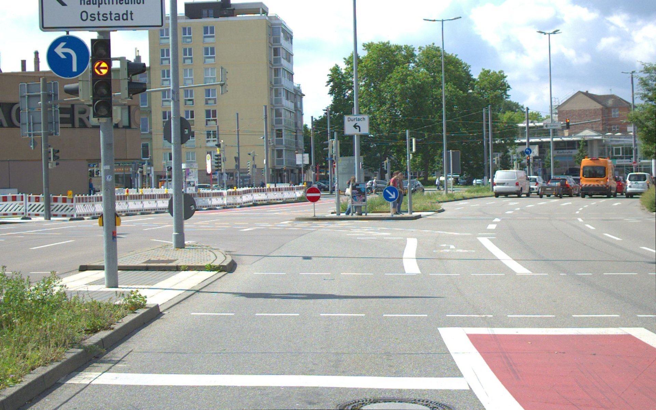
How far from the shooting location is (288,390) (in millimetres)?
8457

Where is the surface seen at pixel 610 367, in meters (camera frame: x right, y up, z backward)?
(2.32, -1.35, -9.57)

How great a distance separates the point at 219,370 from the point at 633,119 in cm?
4833

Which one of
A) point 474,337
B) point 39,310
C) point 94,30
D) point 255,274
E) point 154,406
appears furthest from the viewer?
point 255,274

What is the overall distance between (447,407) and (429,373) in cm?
125

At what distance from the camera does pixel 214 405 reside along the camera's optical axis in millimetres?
7869

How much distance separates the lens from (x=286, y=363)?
973 centimetres

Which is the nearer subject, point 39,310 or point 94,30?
point 39,310

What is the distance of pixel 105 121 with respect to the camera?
68.0 meters

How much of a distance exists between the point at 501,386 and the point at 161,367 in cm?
276

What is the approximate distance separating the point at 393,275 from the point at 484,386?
33.5 ft

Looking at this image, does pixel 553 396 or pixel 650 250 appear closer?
pixel 553 396

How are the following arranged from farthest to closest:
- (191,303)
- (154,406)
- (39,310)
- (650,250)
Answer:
1. (650,250)
2. (191,303)
3. (39,310)
4. (154,406)

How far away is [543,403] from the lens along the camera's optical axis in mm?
8012

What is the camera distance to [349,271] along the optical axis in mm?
19675

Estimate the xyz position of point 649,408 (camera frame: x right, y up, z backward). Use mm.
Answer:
(2171, -1386, -7848)

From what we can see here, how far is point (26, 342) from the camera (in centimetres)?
929

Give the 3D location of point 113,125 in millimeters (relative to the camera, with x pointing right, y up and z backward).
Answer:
(-12403, 4366, -68302)

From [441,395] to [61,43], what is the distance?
9625 mm

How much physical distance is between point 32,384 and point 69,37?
29.9 ft

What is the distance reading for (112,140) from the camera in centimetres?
6791

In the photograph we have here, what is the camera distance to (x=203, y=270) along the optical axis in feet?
62.9

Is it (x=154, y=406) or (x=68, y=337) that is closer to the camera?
(x=154, y=406)
